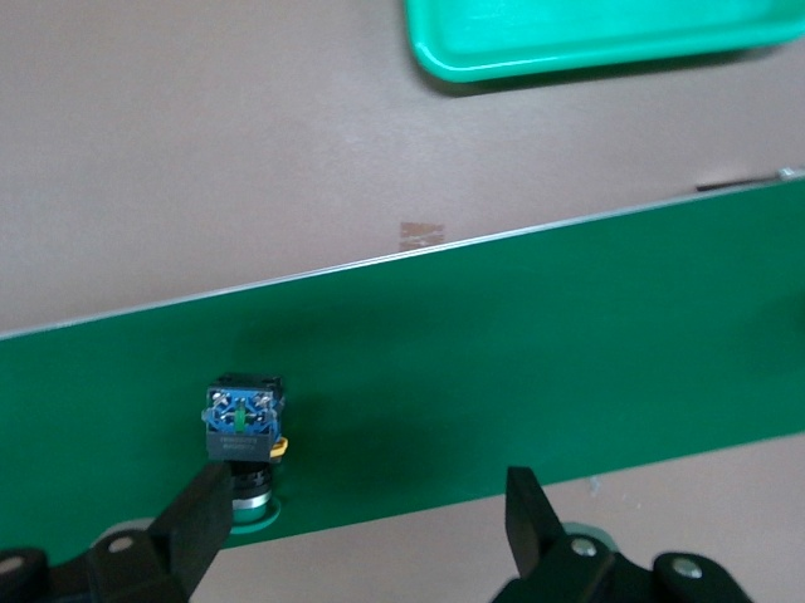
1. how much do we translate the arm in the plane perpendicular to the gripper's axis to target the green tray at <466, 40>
Right 50 mm, up 208 mm.
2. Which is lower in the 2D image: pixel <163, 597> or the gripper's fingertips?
Pixel <163, 597>.
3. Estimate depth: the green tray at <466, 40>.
Approximately 304 mm.
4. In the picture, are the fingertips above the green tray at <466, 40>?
No.
